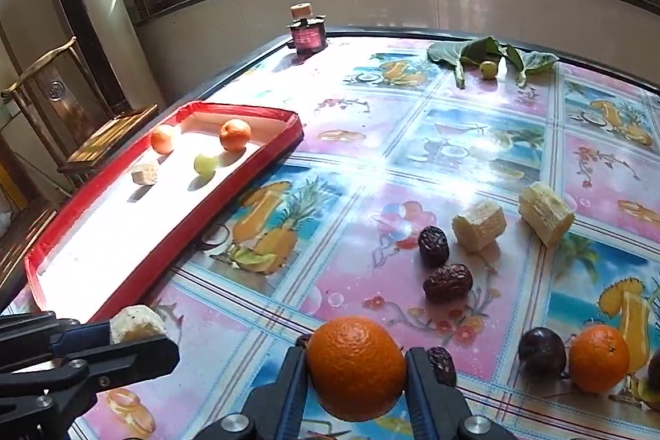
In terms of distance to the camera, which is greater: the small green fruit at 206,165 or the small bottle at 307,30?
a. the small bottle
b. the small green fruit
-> a.
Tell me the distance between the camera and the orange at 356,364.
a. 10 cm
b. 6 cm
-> a.
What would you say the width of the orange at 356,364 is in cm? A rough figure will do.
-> 3 cm
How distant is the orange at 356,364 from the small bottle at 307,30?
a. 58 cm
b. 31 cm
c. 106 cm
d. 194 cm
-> a.
